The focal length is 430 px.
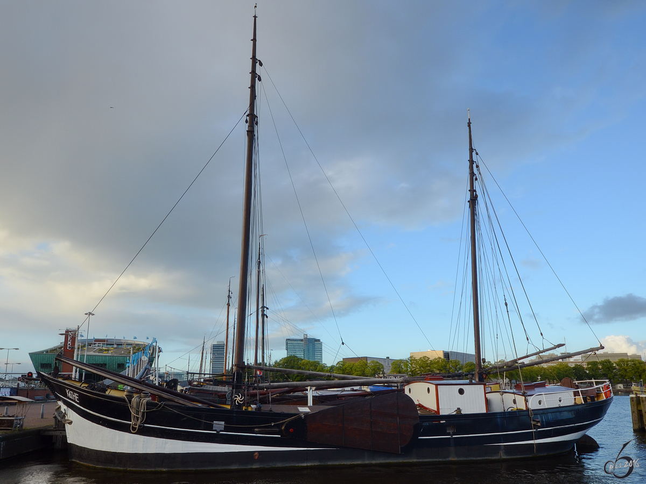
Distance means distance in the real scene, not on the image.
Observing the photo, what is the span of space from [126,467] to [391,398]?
453 inches

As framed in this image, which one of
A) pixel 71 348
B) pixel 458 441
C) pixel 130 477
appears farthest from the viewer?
pixel 71 348

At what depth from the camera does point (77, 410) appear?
1853cm

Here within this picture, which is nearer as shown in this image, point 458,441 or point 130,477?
point 130,477

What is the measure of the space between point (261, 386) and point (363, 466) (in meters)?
5.90

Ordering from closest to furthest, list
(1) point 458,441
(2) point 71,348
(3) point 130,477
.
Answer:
(3) point 130,477 < (1) point 458,441 < (2) point 71,348

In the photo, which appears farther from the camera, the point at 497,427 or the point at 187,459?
the point at 497,427

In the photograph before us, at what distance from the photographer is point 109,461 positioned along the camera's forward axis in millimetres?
17922

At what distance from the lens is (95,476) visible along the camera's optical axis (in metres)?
17.2

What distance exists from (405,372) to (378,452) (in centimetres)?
6088

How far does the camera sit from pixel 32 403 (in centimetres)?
3512

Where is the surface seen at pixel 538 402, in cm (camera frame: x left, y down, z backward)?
(-1162, 866, -2309)

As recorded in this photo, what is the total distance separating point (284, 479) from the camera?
17.3 metres

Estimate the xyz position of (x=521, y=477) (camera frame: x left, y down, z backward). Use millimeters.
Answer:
(-8671, 10290, -18672)

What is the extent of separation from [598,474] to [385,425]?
10.3m

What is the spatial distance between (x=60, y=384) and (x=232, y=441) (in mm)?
8062

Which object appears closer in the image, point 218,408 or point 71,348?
point 218,408

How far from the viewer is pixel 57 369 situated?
63.2 ft

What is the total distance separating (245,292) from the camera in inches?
799

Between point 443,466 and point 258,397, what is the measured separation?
9.40 m

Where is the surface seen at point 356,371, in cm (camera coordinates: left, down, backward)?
(-627, 2424, -7988)

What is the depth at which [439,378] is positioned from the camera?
2508cm

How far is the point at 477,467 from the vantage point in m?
20.4
